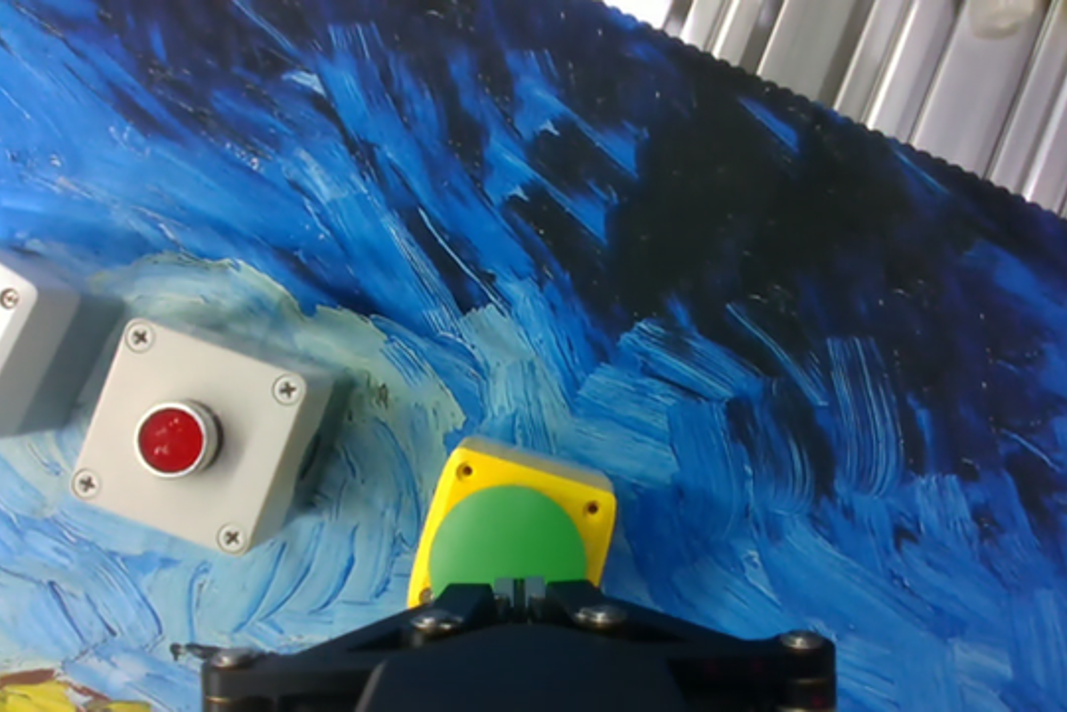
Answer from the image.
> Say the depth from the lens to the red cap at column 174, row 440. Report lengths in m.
It's roughly 0.329 metres from the lens.
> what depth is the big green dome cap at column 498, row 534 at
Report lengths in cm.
I'd estimate 33.7 centimetres.
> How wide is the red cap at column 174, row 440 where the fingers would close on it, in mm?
Looks like 24 millimetres.
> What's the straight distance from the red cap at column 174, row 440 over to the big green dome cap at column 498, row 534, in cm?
About 12.5 centimetres.
